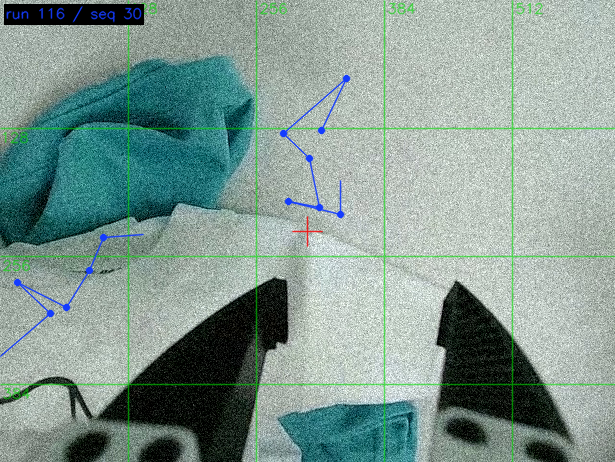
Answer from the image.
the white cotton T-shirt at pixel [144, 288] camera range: 19 centimeters
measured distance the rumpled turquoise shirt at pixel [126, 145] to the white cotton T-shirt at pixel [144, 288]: 7 centimeters
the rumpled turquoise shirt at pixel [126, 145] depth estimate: 21 centimeters
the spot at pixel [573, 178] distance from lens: 23 centimeters
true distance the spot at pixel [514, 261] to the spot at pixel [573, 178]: 5 centimeters
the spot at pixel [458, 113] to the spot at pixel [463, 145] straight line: 2 centimeters
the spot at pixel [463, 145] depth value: 23 centimeters
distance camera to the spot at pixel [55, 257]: 20 centimeters
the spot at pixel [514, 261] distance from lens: 23 centimeters
